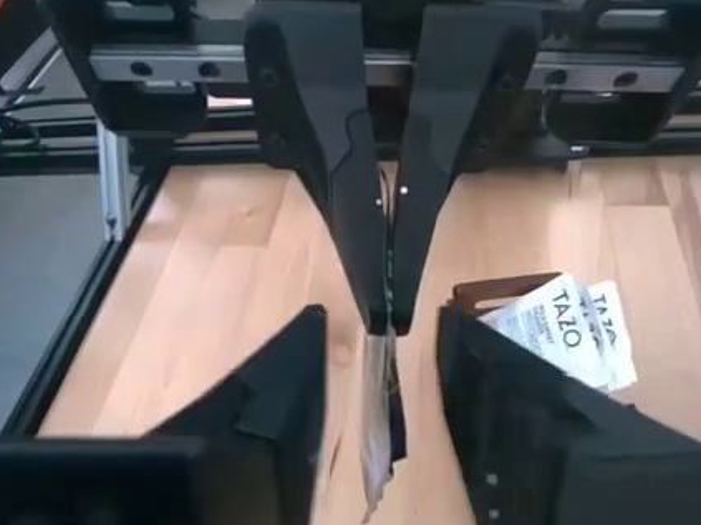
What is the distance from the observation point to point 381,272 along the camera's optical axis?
4.64 inches

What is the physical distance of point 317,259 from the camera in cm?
46.5

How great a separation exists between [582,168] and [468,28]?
15.59 inches

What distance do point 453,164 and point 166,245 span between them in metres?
0.427

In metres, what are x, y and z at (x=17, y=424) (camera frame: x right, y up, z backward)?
(-0.256, -0.125, -0.403)

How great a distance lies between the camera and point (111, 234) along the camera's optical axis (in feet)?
1.703

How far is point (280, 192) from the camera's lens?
0.524m

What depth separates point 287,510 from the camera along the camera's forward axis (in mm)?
75

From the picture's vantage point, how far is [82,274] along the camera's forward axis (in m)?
0.575

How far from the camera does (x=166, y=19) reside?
151 mm

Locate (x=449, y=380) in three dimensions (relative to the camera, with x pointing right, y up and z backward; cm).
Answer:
(1.8, -2.1, -9.7)

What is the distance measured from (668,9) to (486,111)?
0.057m

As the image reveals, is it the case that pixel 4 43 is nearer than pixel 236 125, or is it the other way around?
pixel 236 125

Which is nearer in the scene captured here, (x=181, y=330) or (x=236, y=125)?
(x=181, y=330)

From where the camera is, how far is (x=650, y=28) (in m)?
0.152

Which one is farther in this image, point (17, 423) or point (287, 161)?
point (17, 423)

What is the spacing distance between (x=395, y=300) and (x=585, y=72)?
3.67 inches

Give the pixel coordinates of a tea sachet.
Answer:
[380,431]
